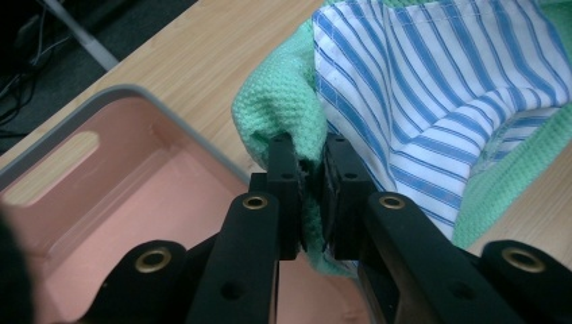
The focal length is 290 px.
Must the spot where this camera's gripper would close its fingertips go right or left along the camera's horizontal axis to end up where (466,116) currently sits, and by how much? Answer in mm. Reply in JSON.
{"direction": "right", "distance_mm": 58}

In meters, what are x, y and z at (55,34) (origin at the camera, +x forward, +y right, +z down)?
(1.511, -1.197, -0.665)

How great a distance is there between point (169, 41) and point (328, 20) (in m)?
0.362

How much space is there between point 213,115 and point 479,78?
257 millimetres

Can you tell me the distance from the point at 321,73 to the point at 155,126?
229 millimetres

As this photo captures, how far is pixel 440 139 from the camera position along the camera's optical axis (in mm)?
107

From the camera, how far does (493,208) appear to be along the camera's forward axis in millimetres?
148

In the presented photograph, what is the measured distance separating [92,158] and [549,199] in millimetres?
387

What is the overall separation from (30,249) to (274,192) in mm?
296

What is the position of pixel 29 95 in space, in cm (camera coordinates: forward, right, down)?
(137.9, -122.1, -31.9)

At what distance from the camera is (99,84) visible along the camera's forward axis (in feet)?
1.219

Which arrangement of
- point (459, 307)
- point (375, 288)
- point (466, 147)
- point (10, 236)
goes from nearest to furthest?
point (459, 307), point (375, 288), point (466, 147), point (10, 236)

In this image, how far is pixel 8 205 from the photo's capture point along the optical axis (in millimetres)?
231

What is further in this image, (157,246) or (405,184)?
(405,184)

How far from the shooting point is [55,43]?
4.869ft

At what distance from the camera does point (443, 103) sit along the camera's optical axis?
0.117 meters

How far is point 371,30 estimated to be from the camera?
0.319 feet

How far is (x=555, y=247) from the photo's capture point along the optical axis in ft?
0.720

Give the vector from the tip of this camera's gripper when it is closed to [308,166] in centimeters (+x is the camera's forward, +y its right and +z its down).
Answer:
(-2.4, -0.3, -0.1)

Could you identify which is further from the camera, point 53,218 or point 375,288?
point 53,218

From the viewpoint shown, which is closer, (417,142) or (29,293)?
(417,142)

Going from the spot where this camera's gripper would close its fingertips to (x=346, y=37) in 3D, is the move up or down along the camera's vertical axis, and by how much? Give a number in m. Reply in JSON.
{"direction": "up", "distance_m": 0.041}

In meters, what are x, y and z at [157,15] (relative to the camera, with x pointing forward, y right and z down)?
(1.503, -0.667, -0.759)

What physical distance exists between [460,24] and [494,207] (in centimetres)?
9.1

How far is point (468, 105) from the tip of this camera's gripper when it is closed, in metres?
0.068

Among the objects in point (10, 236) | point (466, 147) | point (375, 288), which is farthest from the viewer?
point (10, 236)

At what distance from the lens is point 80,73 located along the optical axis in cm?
139.9
